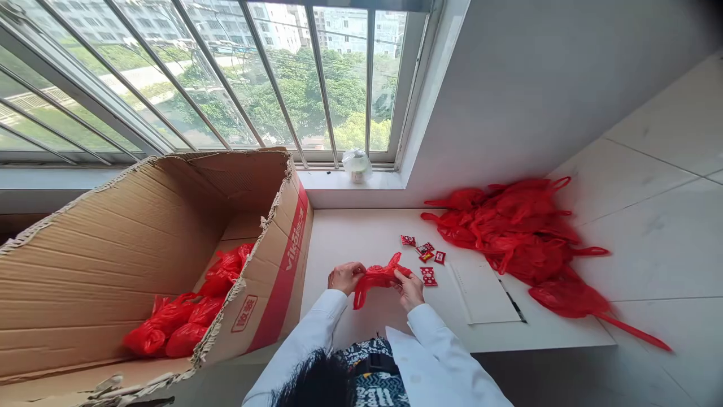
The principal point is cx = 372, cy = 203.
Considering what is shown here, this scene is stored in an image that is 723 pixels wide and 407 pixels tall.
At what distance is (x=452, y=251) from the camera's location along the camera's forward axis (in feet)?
2.216

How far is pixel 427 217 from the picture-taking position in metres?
0.774

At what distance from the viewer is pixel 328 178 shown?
2.433 ft

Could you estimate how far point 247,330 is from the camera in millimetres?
269

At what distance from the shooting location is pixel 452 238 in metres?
0.680

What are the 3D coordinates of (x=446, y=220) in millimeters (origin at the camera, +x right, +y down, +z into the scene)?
(288, 89, 697)

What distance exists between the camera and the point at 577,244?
0.618 m

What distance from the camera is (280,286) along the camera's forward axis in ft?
1.246

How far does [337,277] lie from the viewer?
40.2 centimetres

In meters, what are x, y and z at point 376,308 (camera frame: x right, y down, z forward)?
(0.011, 0.483, 0.618)

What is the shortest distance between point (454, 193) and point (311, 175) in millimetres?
595

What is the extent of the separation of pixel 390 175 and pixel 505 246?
552 millimetres

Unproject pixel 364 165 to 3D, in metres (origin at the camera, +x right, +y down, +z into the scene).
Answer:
(-0.031, -0.179, 0.643)

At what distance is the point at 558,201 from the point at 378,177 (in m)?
0.640

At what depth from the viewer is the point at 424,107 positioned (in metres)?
0.512
